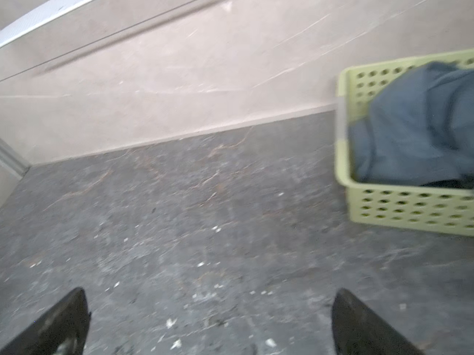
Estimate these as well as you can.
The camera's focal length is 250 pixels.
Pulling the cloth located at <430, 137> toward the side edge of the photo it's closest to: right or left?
right
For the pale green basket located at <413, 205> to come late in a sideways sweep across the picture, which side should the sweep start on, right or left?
left
